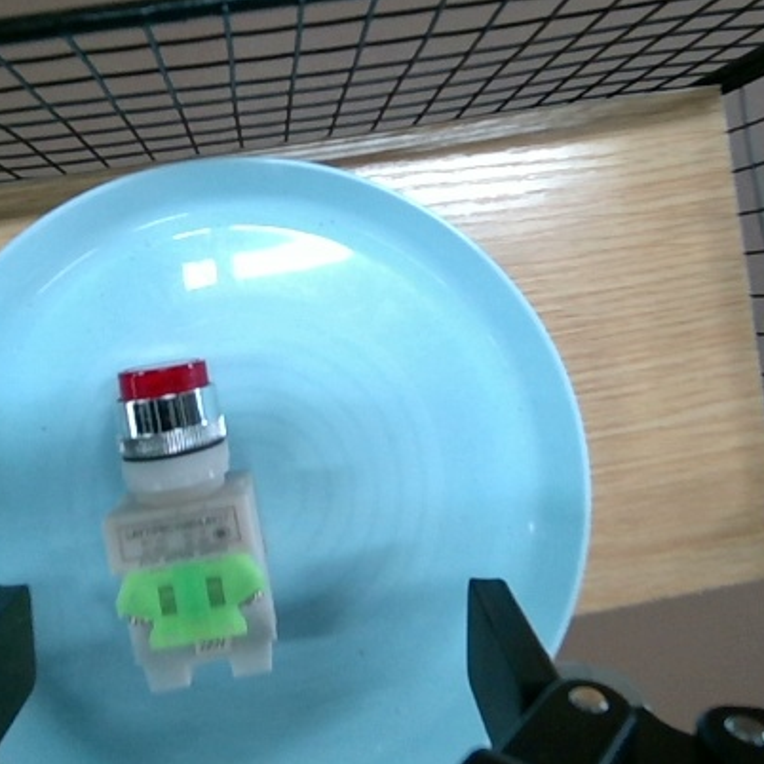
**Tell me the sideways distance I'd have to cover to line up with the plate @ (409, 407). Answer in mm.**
right by 43

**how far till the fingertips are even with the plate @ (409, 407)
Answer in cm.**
5.8

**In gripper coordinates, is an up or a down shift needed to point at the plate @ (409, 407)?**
up

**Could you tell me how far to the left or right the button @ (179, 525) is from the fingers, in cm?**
left by 2.1

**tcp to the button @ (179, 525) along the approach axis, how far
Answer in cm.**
2.8

